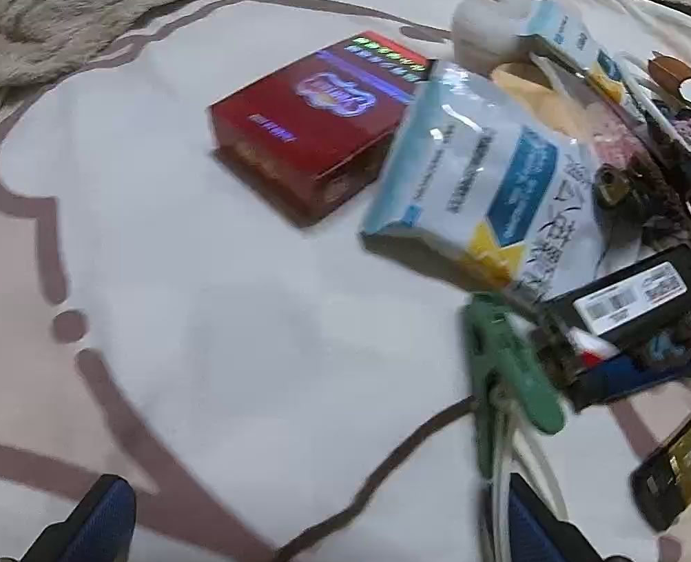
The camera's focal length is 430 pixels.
- depth of the blue-white pouch near x=483, y=188
- 4.8 inches.
- Compute the depth of the spot at x=205, y=47 in camera coordinates.
- 7.7 inches.
- distance camera the cream bedsheet near x=187, y=326
- 4.8 inches.
- Give a pixel on a green clothespin, and its distance along the optical axis in inches.
- x=506, y=374, 4.1 inches
- If you measured straight from the spot at x=25, y=179 to the spot at x=185, y=241 with a ruler, what would you get?
- 3.7 inches.
